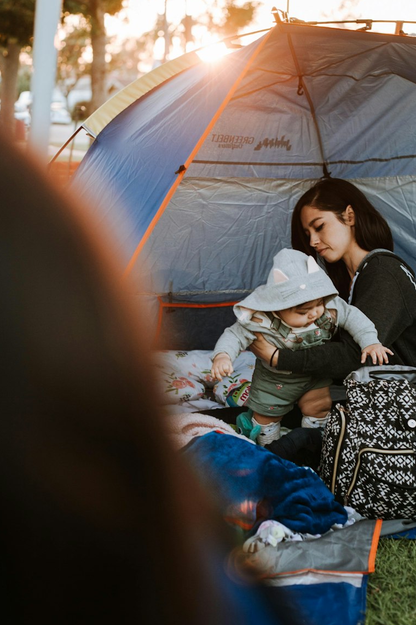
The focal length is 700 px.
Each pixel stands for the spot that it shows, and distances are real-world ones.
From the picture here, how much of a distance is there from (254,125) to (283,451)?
2.25 m

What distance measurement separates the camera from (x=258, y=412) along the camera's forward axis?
3.29 metres

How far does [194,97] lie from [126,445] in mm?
2967

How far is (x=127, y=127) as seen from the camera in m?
3.70

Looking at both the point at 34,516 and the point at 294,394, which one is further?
the point at 294,394

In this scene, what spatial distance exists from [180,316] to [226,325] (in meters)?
0.33

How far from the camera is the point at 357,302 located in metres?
3.17

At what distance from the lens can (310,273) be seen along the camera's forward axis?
3.16 meters

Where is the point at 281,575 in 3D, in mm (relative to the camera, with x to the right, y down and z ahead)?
(218, 784, 2117)

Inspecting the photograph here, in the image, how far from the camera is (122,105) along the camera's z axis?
3977 millimetres

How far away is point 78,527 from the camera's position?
45cm

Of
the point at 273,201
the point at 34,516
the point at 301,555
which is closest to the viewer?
the point at 34,516

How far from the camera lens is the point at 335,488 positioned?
2.59 meters

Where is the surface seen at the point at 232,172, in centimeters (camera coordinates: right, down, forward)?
(16, -92, 459)

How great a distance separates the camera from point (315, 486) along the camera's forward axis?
2.53 meters

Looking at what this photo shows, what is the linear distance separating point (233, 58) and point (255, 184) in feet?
5.00

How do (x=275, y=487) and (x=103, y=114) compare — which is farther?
(x=103, y=114)

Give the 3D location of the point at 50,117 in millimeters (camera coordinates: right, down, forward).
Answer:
(-534, -662, 2382)

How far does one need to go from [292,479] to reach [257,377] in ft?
2.82

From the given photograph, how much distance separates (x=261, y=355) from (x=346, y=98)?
1.96 meters

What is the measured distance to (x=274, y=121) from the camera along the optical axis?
441 centimetres

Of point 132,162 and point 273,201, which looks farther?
point 273,201

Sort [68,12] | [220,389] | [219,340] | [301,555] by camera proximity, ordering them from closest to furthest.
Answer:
[301,555] → [219,340] → [220,389] → [68,12]
